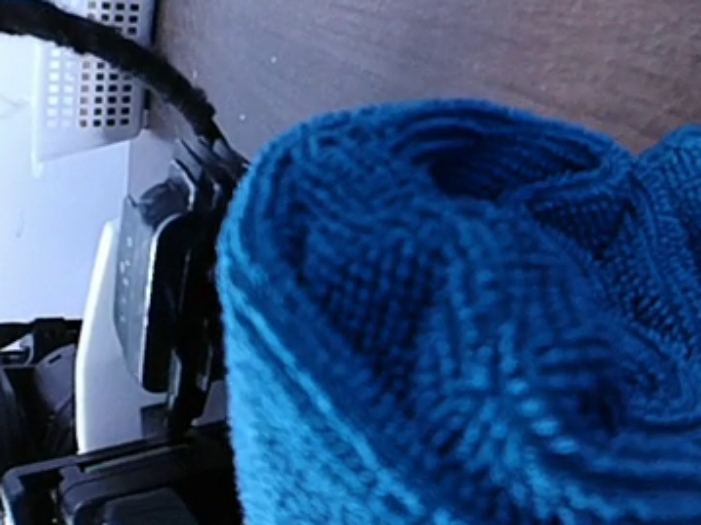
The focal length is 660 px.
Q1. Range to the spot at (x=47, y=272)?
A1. about 84.6 cm

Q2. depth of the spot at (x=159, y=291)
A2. about 13.2 cm

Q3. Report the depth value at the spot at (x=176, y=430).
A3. about 16.4 cm

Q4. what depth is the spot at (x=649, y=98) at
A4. about 9.4 cm

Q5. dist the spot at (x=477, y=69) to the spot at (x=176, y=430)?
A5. about 11.4 cm

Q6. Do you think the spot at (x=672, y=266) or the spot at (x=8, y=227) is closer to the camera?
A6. the spot at (x=672, y=266)

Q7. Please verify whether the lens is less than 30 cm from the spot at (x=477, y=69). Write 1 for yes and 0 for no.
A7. 1

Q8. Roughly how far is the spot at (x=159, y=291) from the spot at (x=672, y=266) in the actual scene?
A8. about 9.9 cm

